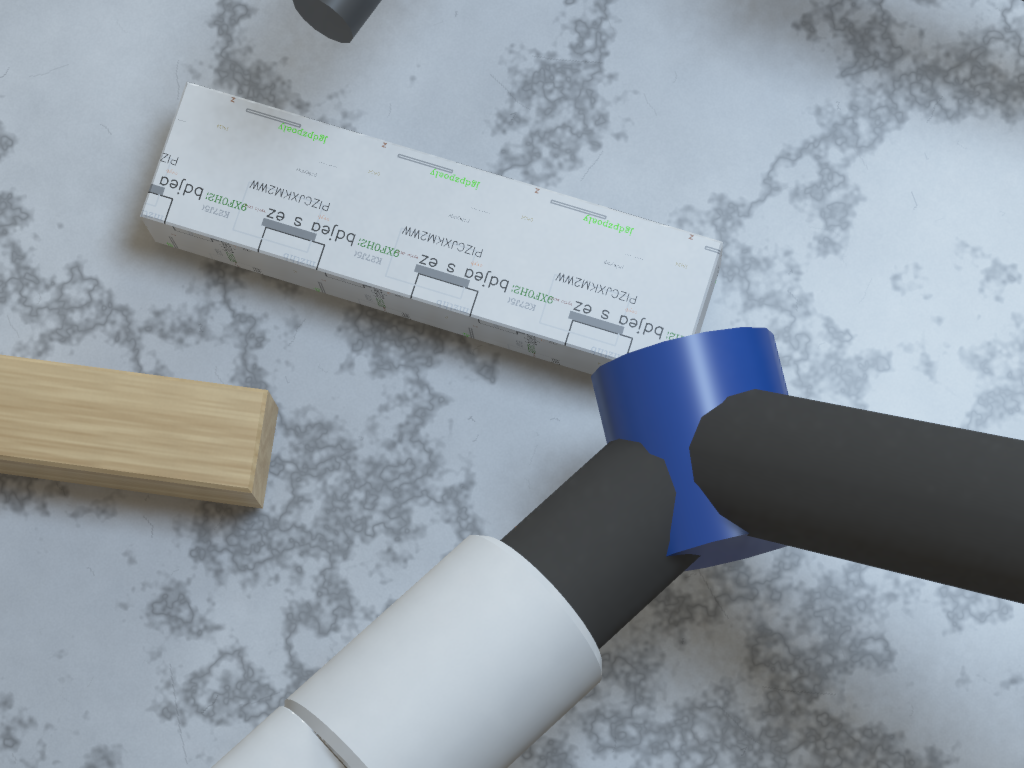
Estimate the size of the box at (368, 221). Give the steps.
Real size ≈ 18.5 cm
Edges: (160, 159), (702, 321)
Apparent size = sqrt((702 - 160)^2 + (321 - 159)^2) = 566 px
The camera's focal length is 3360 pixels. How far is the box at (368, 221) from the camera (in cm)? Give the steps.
Distance = focal length * real size / apparent size = 3360 * 18.5 / 566 = 109.8 cm
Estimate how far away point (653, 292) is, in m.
1.083
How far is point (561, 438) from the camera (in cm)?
111.4
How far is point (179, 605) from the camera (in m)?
1.108
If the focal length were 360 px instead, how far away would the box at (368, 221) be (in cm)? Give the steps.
Distance = focal length * real size / apparent size = 360 * 18.5 / 566 = 11.8 cm
